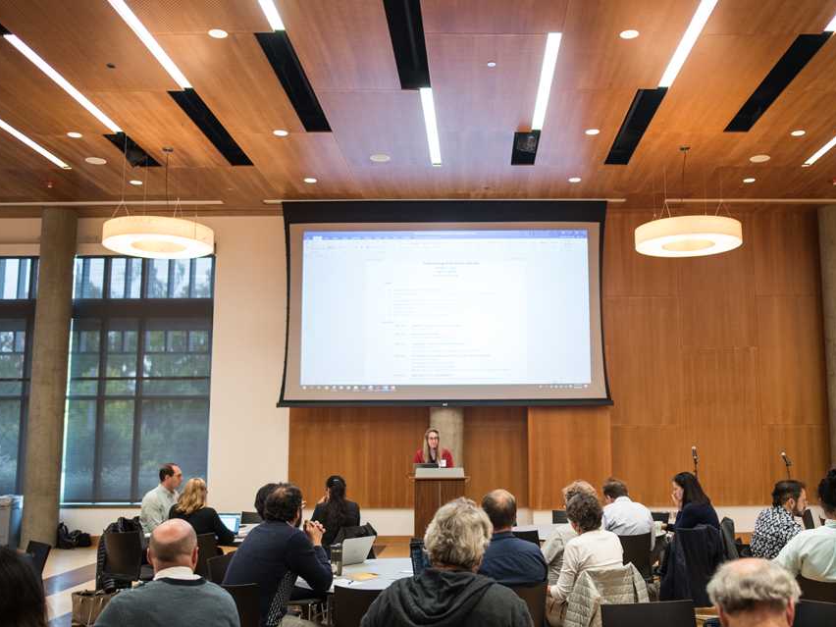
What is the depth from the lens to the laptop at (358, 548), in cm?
516.0
